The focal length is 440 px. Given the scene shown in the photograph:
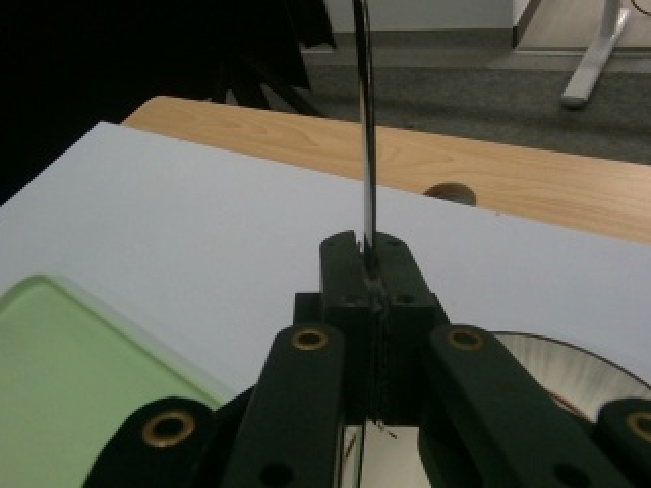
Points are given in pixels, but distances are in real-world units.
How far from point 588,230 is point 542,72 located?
4.330 feet

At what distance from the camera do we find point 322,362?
66 millimetres

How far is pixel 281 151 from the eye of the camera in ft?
1.698

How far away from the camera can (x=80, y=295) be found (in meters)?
0.417

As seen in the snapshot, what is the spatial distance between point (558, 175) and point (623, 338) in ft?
0.531

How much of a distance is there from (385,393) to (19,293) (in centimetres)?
49.8

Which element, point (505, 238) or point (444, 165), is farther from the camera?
point (444, 165)

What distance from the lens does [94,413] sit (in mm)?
338

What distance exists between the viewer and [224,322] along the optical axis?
0.359 meters

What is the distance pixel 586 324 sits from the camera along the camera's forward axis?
10.76 inches

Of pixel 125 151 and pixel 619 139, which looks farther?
pixel 619 139

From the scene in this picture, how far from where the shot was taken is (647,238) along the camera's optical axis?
0.317 m

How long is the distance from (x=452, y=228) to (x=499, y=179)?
0.272ft

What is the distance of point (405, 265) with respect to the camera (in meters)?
0.094

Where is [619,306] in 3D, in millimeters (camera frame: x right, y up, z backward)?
(183, -39, -274)

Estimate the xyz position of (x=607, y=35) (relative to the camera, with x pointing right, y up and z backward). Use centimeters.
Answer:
(88.2, 65.3, -137.7)
